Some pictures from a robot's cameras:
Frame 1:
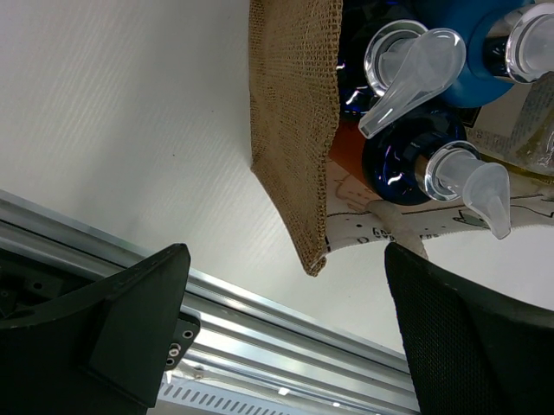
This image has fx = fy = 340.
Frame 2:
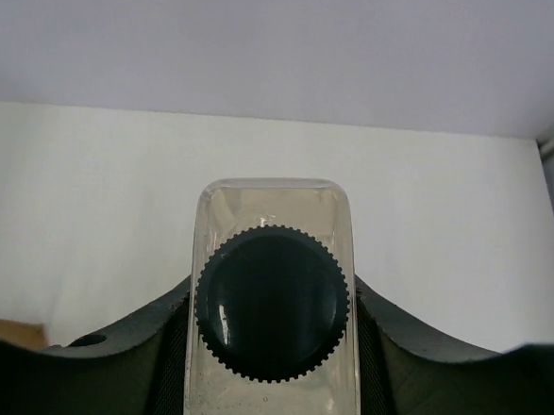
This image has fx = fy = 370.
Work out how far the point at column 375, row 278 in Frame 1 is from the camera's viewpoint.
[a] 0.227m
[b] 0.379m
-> b
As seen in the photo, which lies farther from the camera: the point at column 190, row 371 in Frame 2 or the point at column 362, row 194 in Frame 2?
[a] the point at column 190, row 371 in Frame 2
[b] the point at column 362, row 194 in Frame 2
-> b
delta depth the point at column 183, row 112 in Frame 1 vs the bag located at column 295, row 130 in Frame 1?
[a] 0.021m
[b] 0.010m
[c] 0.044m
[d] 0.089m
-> d
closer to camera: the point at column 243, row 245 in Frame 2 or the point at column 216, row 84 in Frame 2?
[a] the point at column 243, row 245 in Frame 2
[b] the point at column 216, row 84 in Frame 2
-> a
